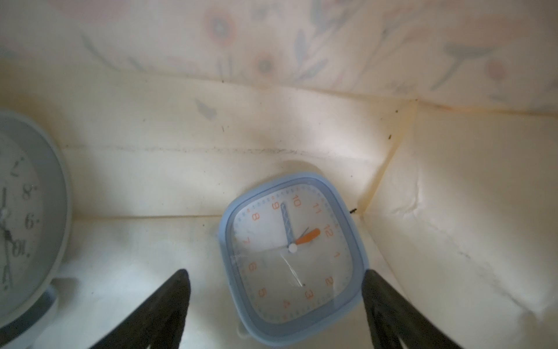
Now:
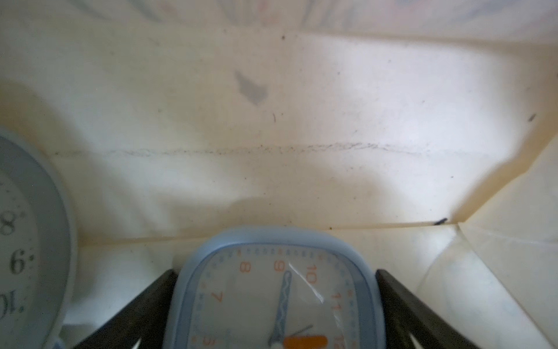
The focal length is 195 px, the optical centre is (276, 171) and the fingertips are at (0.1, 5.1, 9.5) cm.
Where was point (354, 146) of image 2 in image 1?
[281, 151]
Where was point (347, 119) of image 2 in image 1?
[273, 132]
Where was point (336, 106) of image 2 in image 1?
[263, 123]
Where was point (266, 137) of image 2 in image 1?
[218, 141]
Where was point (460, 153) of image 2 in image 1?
[350, 158]
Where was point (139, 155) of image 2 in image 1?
[127, 150]
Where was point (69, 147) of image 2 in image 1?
[76, 142]
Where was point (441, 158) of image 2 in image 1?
[339, 162]
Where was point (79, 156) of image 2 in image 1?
[83, 149]
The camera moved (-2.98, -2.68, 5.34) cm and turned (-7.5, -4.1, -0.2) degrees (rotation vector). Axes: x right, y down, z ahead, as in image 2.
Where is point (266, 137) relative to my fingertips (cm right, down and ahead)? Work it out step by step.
In image 1: (218, 141)
Lens distortion: small
Corrected for the turn = (218, 141) rotated by (7.5, 4.1, 0.2) degrees = (232, 115)
Shift in x = 232 - 266 = -34 px
Pixels from centre = 232 - 276 = -44 px
Depth = (focal length * move right - pixels from centre * move ahead) / shift = (195 * (-2.98) - (-44) * 5.34) / (-34) = (-581.1 - (-234.96)) / (-34) = -346.14 / (-34) = 10.2 cm
Right of the camera = (x - centre x) * depth / focal length = (266 - 276) * 10.2 / 195 = -0.5 cm
Down from the camera = (y - centre y) * depth / focal length = (137 - 171) * 10.2 / 195 = -1.8 cm
Offset = (right, down, depth) - fingertips = (-0.5, -1.8, 10.2) - (0.1, 5.1, 9.5) = (-0.6, -6.9, 0.7) cm
Between the fingers? no
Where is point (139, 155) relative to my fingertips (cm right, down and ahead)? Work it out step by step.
In image 1: (127, 150)
Lens distortion: small
Corrected for the turn = (127, 150) rotated by (7.5, 4.1, 0.2) degrees = (145, 125)
Shift in y = 125 - 155 = -30 px
Pixels from centre = 125 - 171 = -46 px
Depth = (focal length * move down - pixels from centre * move ahead) / shift = (195 * (-2.68) - (-46) * 5.34) / (-30) = (-522.6 - (-245.64)) / (-30) = -276.96 / (-30) = 9.2 cm
Right of the camera = (x - centre x) * depth / focal length = (139 - 276) * 9.2 / 195 = -6.5 cm
Down from the camera = (y - centre y) * depth / focal length = (155 - 171) * 9.2 / 195 = -0.8 cm
Offset = (right, down, depth) - fingertips = (-6.5, -0.8, 9.2) - (0.1, 5.1, 9.5) = (-6.6, -5.9, -0.3) cm
Between the fingers? no
